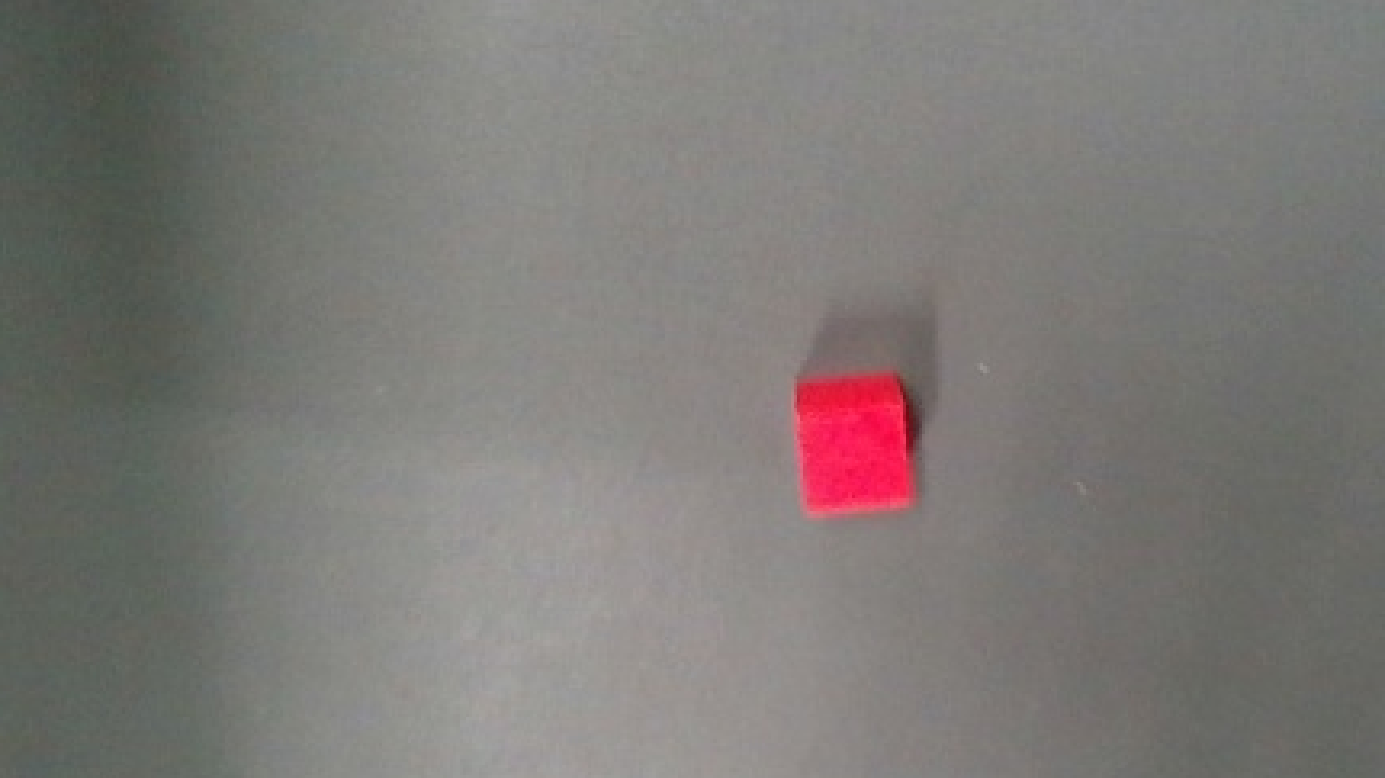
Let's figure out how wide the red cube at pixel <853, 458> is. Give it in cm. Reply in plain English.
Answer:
Looks like 3.4 centimeters.
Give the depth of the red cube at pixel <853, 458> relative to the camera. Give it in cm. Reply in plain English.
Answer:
Somewhere near 40.3 centimeters.
